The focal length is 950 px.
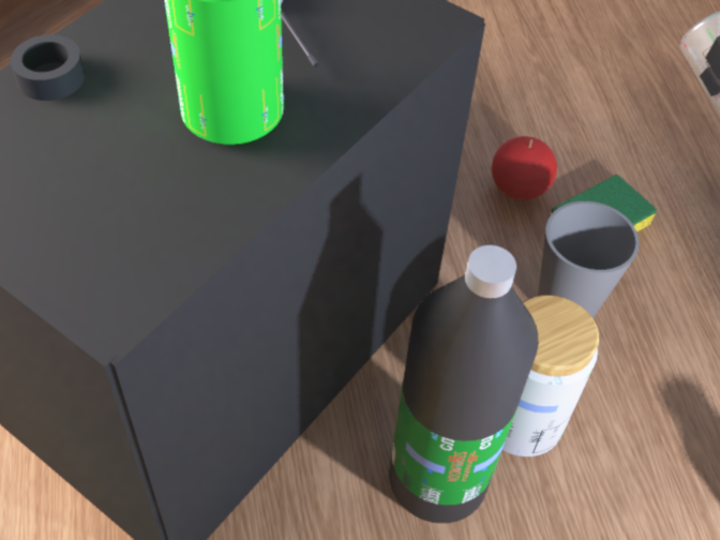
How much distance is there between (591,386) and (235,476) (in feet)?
1.160

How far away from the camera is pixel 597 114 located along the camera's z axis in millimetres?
1141

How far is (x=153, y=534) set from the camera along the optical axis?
0.735 meters

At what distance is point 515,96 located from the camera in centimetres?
115.3

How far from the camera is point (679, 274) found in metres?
1.001

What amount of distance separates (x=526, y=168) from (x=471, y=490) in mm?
372

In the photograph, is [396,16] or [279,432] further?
[279,432]

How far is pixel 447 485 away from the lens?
0.765 m

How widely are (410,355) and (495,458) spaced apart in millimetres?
139

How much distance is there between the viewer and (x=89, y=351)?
1.742ft

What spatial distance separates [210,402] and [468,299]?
0.637 ft

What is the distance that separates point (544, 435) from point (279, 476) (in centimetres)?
23.5

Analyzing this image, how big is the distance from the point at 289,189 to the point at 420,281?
0.337 metres

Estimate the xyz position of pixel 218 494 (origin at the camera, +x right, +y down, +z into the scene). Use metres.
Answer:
(-0.115, 0.182, 0.772)

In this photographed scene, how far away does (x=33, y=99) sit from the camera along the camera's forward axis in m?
0.651

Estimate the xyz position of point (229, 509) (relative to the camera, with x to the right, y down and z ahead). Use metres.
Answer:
(-0.112, 0.205, 0.815)

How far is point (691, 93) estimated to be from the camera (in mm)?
1168

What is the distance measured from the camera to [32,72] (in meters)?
0.640

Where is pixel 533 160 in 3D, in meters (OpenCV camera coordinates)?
(0.180, -0.115, 1.006)
